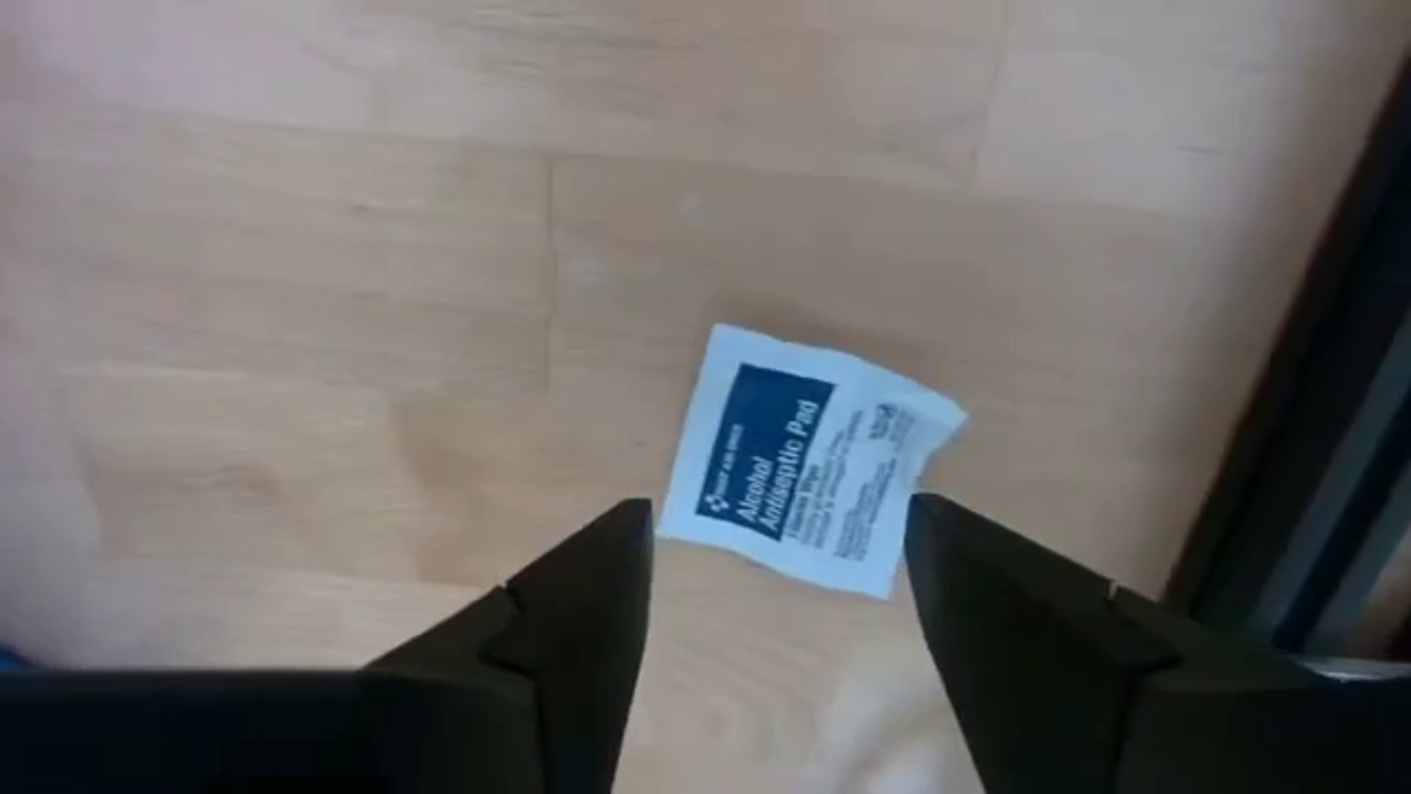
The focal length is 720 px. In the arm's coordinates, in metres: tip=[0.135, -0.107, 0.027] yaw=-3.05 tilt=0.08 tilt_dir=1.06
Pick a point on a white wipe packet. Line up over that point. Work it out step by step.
White wipe packet: pixel (816, 431)
Going straight down, the gripper lands at: (768, 420)
Gap right in the image ≈ 0.010 m
Gap up in the image ≈ -0.002 m
Image right, in the arm's axes = (cos(yaw), sin(yaw)) = (cos(-3.05), sin(-3.05)) = (-0.996, -0.091)
Image up, in the arm's axes = (-sin(yaw), cos(yaw)) = (0.091, -0.996)
Move = gap right × image right + gap up × image up = 0.010 × (-0.996, -0.091) + (-0.002) × (0.091, -0.996) = (-0.010, 0.001) m
Goal = tip + move = (0.135, -0.107) + (-0.010, 0.001) = (0.125, -0.106) m
Length of the move = √((-0.010)² + 0.001²) = 0.010 m
Lined up before moving (within 0.02 m)? 0.010 < 0.02, so yes
